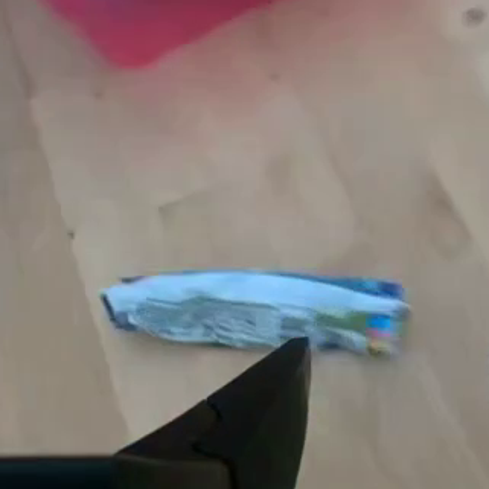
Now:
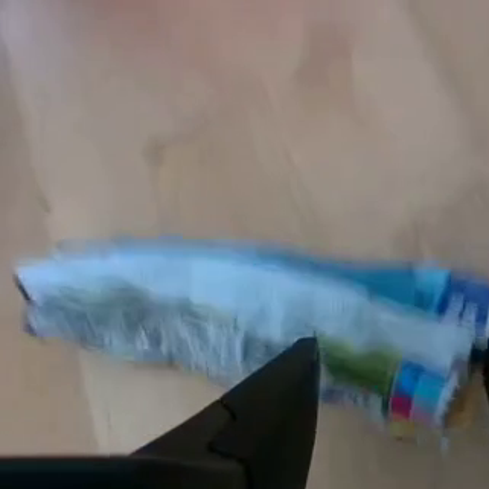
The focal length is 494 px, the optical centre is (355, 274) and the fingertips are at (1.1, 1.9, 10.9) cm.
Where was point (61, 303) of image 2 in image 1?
[148, 309]
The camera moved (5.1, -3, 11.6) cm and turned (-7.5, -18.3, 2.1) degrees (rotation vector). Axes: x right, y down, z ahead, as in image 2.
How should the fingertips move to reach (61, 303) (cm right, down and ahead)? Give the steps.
In image 1: (148, 309)
Lens distortion: small
Without the rotation = (148, 309) rotated by (7.5, 18.3, -2.1) degrees = (317, 248)
Parallax in x = 317 - 61 = 256 px
Pixels from centre = 317 - 355 = -38 px
Depth = (focal length · move right - pixels from centre · move ahead) / parallax = (494 · 5.1 - (-38) · 11.6) / 256 = (2519.4 - (-440.8)) / 256 = 2960.2 / 256 = 11.6 cm
Right of the camera = (x - centre x) · depth / focal length = (61 - 355) · 11.6 / 494 = -6.9 cm
Down from the camera = (y - centre y) · depth / focal length = (303 - 274) · 11.6 / 494 = 0.7 cm
From the fingertips = (right, down, depth) - fingertips = (-6.9, 0.7, 11.6) - (1.1, 1.9, 10.9) = (-8.0, -1.2, 0.7) cm
Would the fingertips close on that exact spot? no
